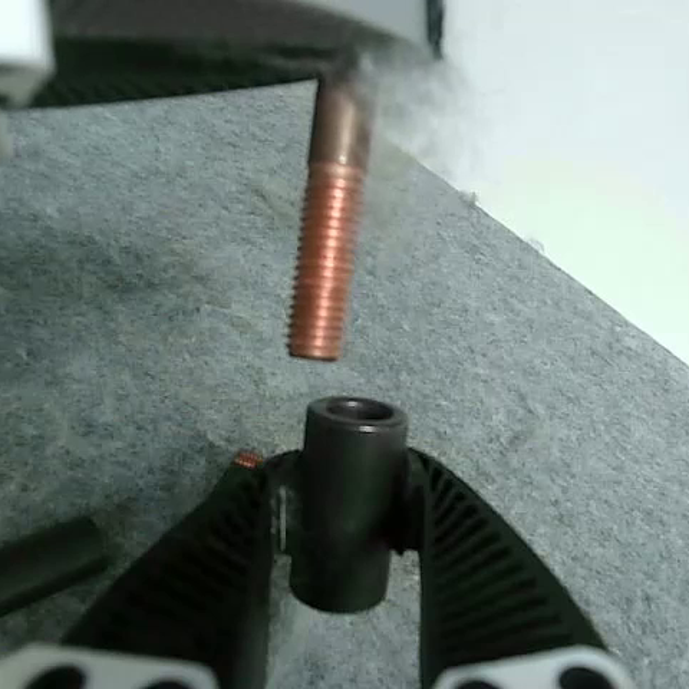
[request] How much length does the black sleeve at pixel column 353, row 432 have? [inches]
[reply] 1.6
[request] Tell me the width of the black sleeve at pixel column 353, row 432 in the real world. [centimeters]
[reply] 1.9
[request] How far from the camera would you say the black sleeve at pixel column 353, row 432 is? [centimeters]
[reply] 11.6
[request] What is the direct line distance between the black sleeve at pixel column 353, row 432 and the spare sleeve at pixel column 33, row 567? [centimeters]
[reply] 12.0
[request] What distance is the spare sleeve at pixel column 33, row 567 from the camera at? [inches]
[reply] 7.1
